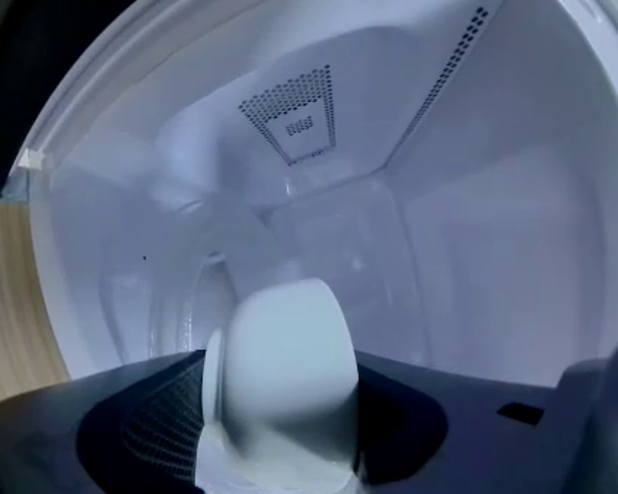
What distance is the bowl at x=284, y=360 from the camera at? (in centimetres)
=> 7 cm
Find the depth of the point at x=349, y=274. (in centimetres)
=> 30 cm
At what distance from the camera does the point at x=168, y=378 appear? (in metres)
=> 0.06 m
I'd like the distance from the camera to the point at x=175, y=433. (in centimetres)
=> 6 cm
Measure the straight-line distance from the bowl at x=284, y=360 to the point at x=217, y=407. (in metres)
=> 0.04 m
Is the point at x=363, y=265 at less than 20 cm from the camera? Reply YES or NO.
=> NO
